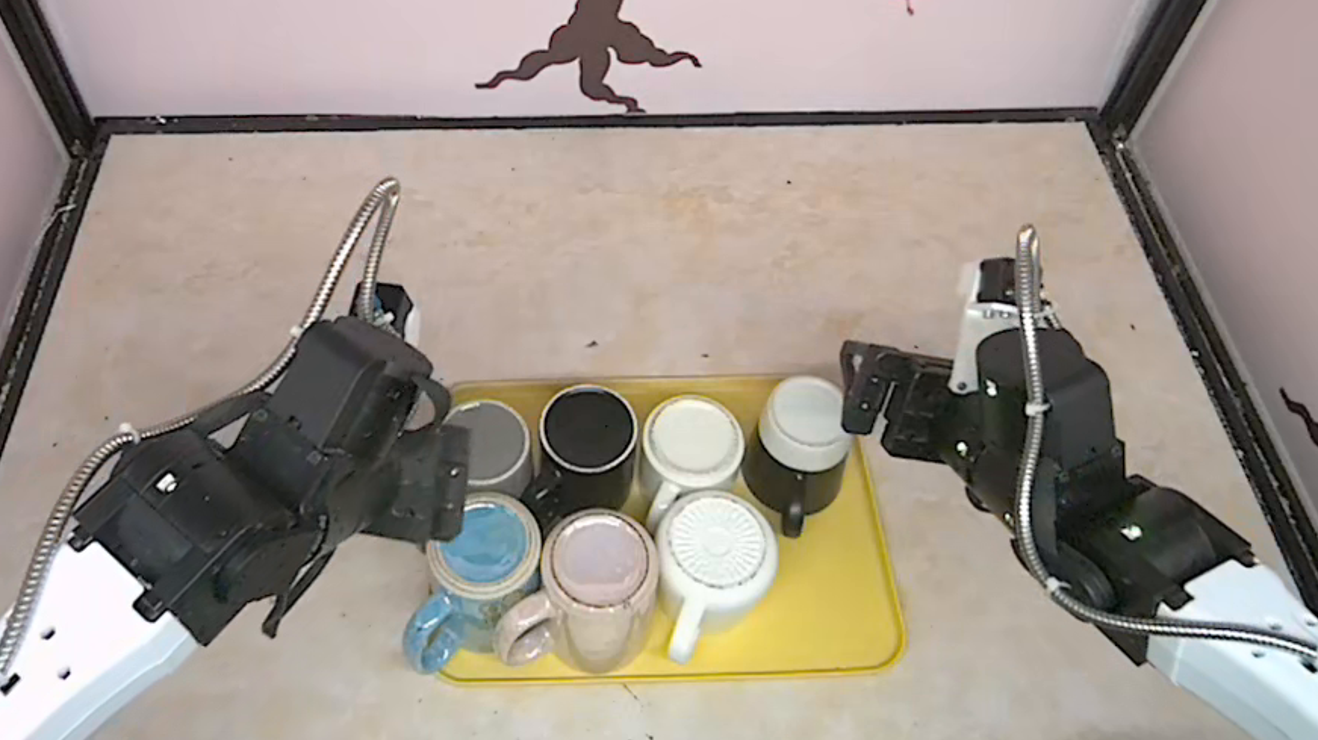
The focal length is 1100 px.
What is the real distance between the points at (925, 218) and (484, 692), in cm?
65.8
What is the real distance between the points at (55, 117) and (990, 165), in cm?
103.1
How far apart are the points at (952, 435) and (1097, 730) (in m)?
0.318
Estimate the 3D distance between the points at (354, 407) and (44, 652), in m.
0.164
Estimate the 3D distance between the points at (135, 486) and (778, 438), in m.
0.540
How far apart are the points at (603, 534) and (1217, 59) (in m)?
0.848
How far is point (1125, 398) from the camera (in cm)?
103.2
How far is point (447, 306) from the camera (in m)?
1.085
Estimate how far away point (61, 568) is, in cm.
46.5
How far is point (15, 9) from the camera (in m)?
1.104
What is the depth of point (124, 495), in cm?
48.3
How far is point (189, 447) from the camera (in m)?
0.498
